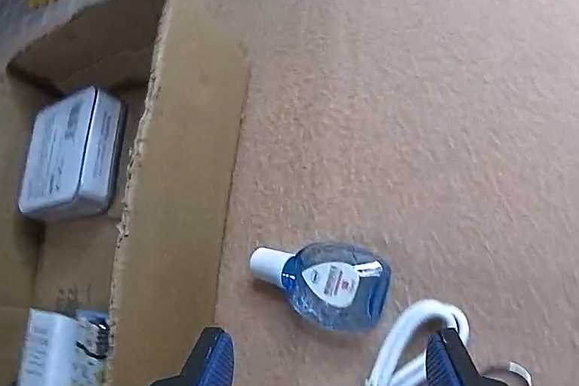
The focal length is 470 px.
Q: the small blue bottle at 335,285 how wide
Measure in inches. Round it.
A: 1
Q: What's the depth to the small blue bottle at 335,285? Measure in inches. Round it.
A: 6
Q: What's the length of the vector from the small blue bottle at 335,285 to the cardboard box at 143,261? Measure in inches. Round it.
A: 3
Q: Checking: how far is the cardboard box at 143,261 from my camera right now? Measure in inches. Round it.
A: 6
